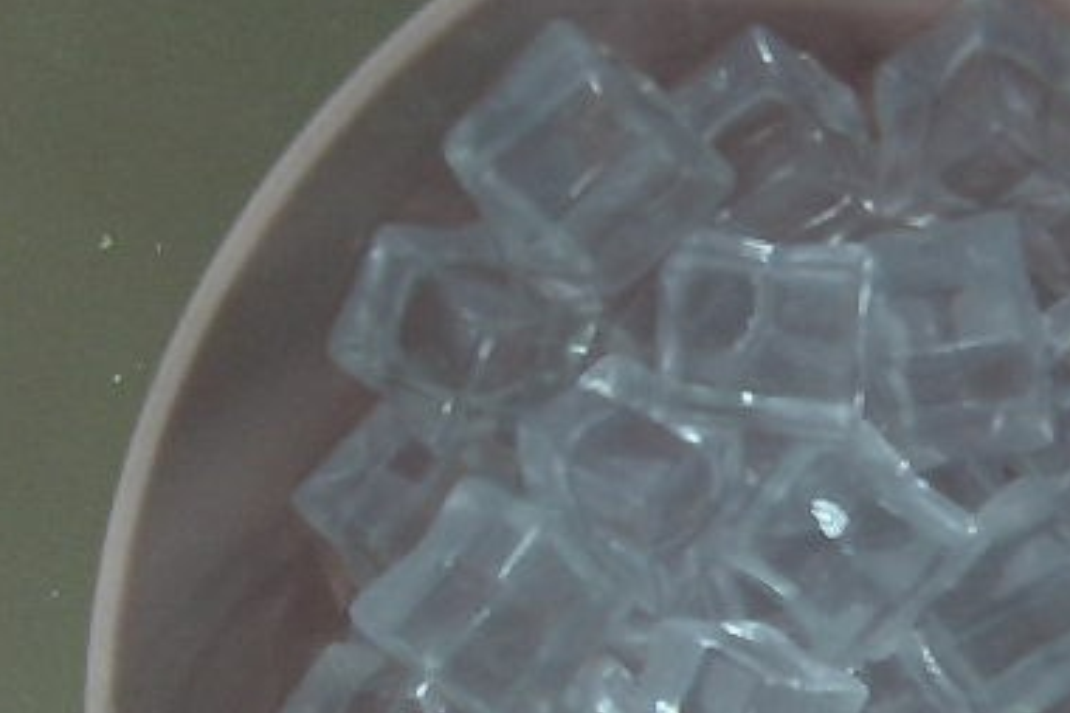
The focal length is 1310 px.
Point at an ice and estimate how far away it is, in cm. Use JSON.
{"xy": [575, 159], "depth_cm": 15.1}
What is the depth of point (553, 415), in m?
0.16
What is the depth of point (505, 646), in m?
0.16
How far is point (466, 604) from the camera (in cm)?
16.2
